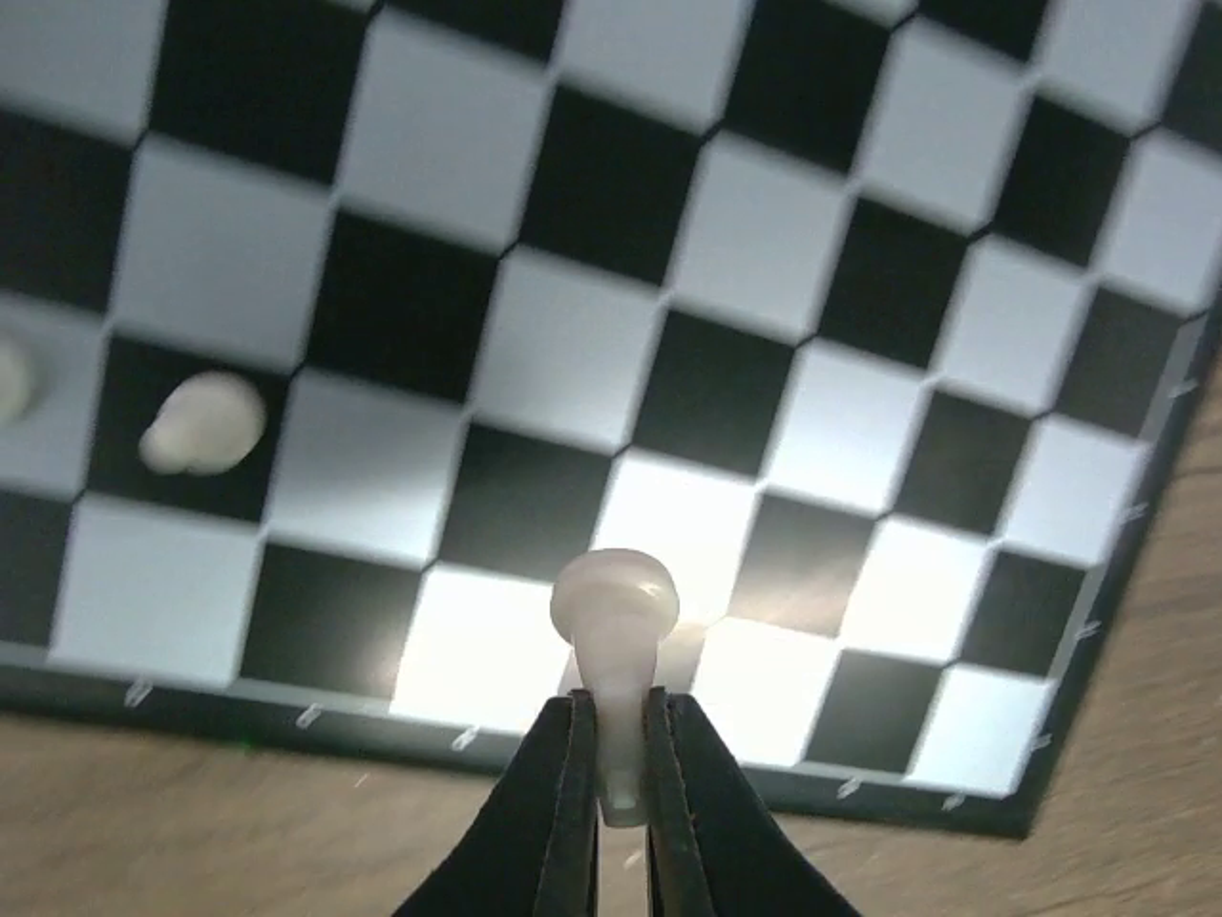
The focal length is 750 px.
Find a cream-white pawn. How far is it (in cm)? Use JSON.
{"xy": [613, 602], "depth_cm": 9.8}
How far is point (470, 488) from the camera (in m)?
0.147
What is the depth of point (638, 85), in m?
0.138
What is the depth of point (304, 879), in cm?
17.6
